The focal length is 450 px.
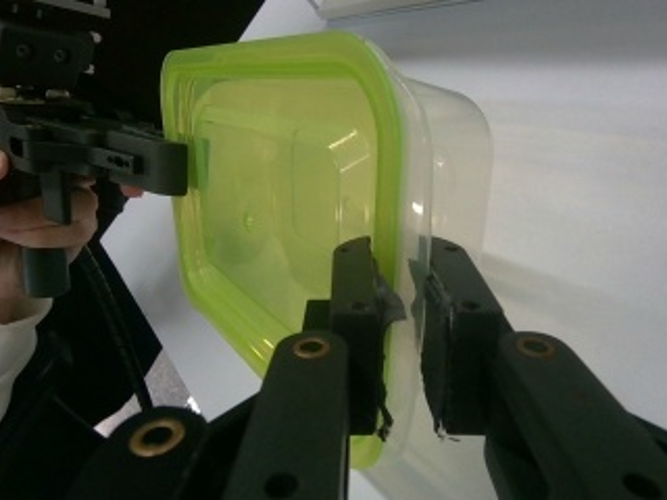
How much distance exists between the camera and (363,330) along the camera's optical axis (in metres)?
0.077

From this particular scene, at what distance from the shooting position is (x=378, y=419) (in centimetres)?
8.4

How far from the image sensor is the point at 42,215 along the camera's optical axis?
0.244m

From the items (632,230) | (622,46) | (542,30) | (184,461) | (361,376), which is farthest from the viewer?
(542,30)

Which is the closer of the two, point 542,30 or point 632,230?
point 632,230

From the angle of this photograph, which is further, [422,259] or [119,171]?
[119,171]

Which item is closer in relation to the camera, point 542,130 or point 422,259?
point 422,259

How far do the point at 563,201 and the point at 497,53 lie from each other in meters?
0.104

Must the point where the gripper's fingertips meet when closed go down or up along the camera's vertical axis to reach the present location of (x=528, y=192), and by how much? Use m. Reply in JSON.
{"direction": "up", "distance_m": 0.033}

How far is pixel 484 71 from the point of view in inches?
9.24

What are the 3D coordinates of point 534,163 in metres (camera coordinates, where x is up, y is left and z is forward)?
(0.037, -0.087, 0.191)

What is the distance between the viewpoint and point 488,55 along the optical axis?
23.7cm

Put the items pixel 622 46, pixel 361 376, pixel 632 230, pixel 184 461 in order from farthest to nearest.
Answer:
pixel 622 46 → pixel 632 230 → pixel 361 376 → pixel 184 461

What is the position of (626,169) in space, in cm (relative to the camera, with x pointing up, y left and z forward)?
(3.0, -11.0, 16.3)

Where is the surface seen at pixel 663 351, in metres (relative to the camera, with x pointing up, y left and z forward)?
(-0.031, -0.101, 0.132)

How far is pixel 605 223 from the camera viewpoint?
16.0 cm

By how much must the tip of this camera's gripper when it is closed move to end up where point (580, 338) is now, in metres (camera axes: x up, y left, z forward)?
(-0.022, -0.069, 0.037)

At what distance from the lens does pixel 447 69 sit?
0.255 meters

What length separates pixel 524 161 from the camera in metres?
0.195

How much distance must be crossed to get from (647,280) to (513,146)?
84 mm

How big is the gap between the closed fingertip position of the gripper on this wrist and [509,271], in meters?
0.086

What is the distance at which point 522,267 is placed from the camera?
17.4 centimetres

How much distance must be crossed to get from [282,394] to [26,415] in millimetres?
457

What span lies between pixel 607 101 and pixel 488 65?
0.236ft

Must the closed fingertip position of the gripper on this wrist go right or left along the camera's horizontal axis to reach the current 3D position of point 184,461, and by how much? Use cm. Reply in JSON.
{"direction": "left", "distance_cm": 3.2}

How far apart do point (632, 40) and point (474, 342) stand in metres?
0.181
